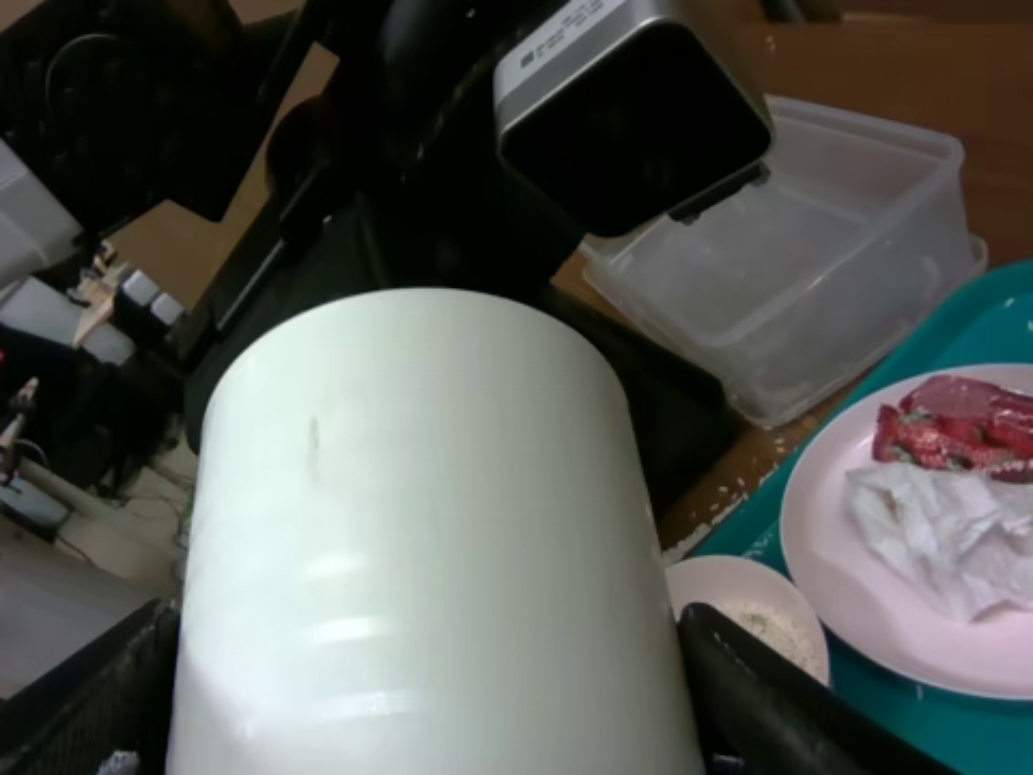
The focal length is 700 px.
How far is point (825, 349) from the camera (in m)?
0.44
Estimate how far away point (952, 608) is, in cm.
33.8
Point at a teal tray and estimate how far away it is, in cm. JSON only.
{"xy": [986, 735], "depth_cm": 30.8}
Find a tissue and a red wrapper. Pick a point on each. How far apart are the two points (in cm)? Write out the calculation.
Tissue: at (991, 541), depth ~ 33.0 cm
Red wrapper: at (963, 427), depth ~ 36.0 cm
Difference in the image plane ~ 5.4 cm
Depth difference = 36.0 - 33.0 = 3.0 cm
Distance = sqrt(difference in the image plane**2 + depth difference**2) = sqrt(5.4**2 + 3.0**2) = 6.2 cm
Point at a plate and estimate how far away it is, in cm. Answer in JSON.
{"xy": [1025, 655], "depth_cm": 31.1}
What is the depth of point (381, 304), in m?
0.09
